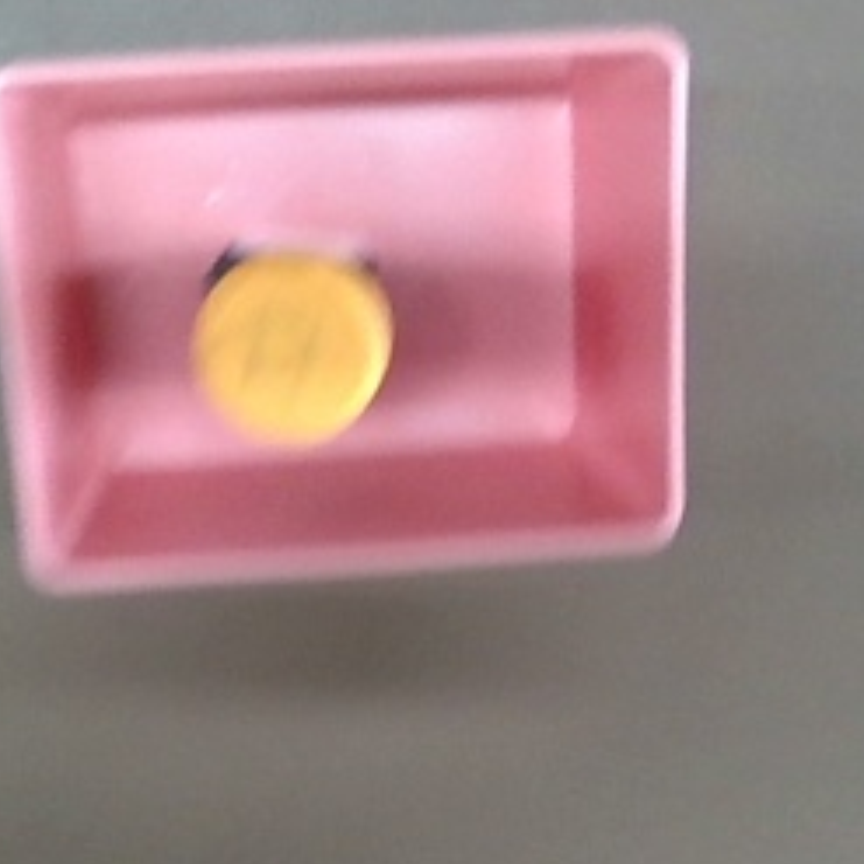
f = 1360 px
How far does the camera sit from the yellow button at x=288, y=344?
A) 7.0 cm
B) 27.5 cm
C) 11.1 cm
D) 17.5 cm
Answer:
B)
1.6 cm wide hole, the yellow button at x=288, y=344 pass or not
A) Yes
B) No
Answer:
B)
